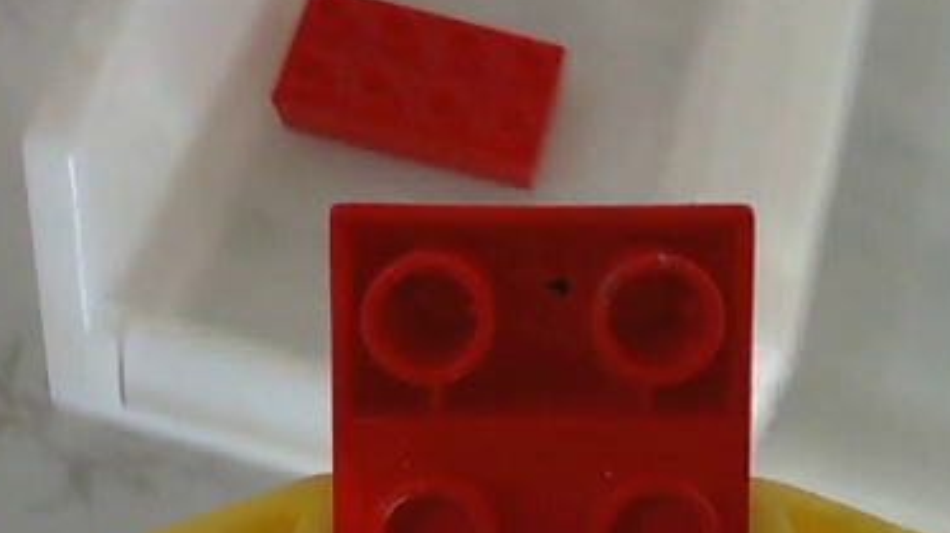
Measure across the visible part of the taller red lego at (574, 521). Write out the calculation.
Real size ≈ 3.0 cm
Edge pixels: (336, 521), (745, 521)
Apparent size = 745 - 336 = 409 px
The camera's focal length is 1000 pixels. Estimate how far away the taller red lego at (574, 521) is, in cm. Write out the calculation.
Distance from the camera = focal length × real size / apparent size = 1000 × 3.0 / 409 = 7.3 cm
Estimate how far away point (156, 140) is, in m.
0.19
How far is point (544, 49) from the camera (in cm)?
23.2
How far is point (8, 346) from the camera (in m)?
0.23
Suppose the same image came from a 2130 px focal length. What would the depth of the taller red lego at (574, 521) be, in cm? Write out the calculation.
Distance from the camera = focal length × real size / apparent size = 2130 × 3.0 / 409 = 15.6 cm
